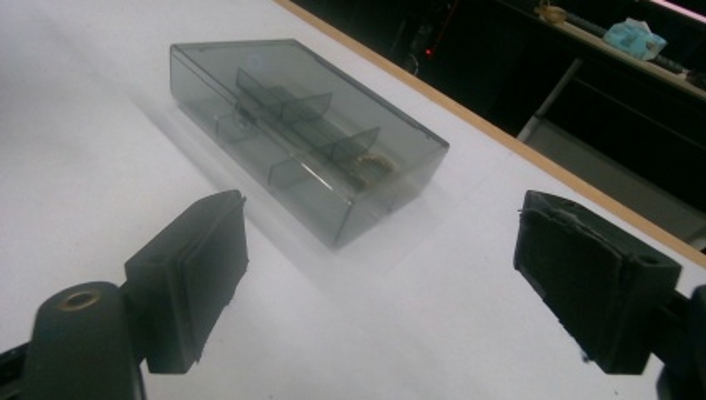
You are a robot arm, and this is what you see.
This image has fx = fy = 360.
> How far does the camera sit from the box at [338, 154] in centimeters? Just the number.
28.4
> Next: overall length of the box at [338, 154]. Measure in centimeters. Just the number.
19.9
